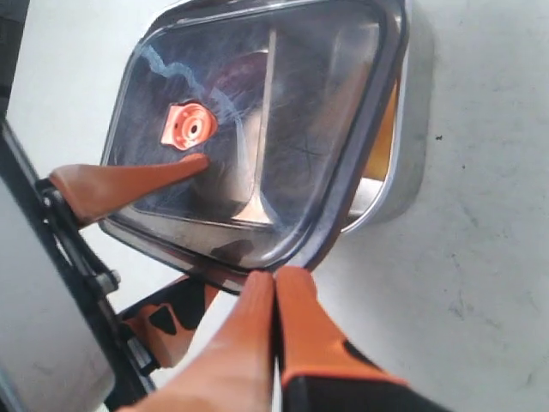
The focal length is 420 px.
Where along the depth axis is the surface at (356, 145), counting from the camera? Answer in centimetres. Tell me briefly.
16.9 cm or so.
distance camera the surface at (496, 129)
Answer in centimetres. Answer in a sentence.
It's 22.3 cm away.
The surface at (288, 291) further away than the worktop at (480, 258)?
Nope.
